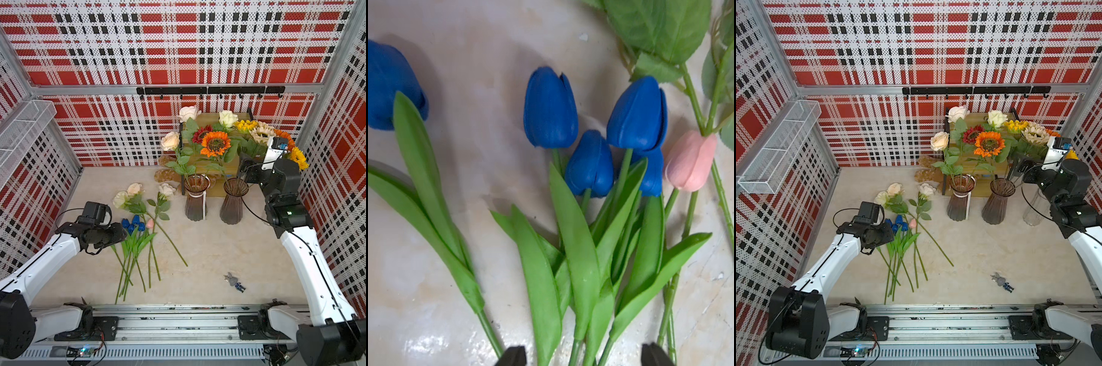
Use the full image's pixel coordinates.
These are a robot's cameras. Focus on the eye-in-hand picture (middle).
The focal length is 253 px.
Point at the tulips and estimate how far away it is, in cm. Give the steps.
Location: (550, 107)
Edge pixels: (524, 107), (576, 107)
Apparent span = 576 - 524 = 52 px
Actual span ≈ 3.1 cm
Distance from the camera = focal length * actual span / apparent span = 253 * 3.1 / 52 = 15.1 cm
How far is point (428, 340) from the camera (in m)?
0.167
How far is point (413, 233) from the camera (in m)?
0.160
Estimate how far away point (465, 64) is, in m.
0.163
